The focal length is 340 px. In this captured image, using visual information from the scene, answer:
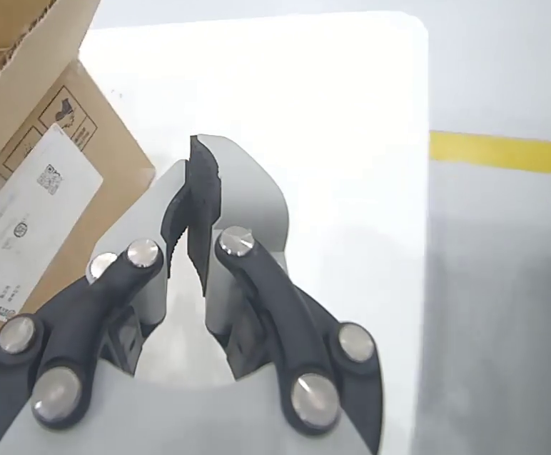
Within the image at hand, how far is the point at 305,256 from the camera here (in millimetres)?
296

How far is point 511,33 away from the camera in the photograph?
119.8 centimetres

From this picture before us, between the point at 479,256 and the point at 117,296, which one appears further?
the point at 479,256

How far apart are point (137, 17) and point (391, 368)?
192.5 cm

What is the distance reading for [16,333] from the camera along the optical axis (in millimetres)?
63

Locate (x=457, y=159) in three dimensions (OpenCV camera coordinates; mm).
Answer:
(486, -183, 1026)

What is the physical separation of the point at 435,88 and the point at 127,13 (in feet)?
5.09

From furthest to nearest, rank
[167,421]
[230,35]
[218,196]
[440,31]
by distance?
[440,31] > [230,35] > [218,196] > [167,421]

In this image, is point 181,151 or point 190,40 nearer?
point 181,151

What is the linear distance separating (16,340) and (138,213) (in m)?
0.04

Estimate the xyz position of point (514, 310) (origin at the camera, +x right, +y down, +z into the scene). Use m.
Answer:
(0.500, 0.174, 0.865)

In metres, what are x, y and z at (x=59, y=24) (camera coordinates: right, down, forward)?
(-0.095, -0.089, 0.123)

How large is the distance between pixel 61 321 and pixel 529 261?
1036 millimetres

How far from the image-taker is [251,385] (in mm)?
68

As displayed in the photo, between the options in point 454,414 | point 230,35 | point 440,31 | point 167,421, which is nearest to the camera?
point 167,421

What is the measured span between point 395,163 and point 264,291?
27.3 cm

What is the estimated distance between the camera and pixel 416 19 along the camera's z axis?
39.3 cm

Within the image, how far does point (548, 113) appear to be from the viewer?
3.462ft

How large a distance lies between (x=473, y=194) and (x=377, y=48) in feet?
2.36

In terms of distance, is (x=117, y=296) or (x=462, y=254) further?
(x=462, y=254)

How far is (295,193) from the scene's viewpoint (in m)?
0.32

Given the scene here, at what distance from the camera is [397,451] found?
240 mm

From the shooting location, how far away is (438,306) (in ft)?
2.88
